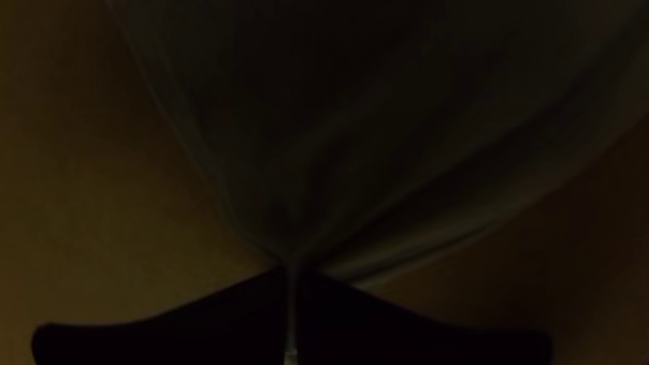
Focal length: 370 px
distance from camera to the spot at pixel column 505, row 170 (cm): 10.7
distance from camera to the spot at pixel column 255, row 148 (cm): 9.8
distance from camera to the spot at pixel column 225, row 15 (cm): 9.0
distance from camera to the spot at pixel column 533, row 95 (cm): 10.2
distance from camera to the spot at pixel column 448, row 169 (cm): 10.4
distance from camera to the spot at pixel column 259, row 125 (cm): 9.7
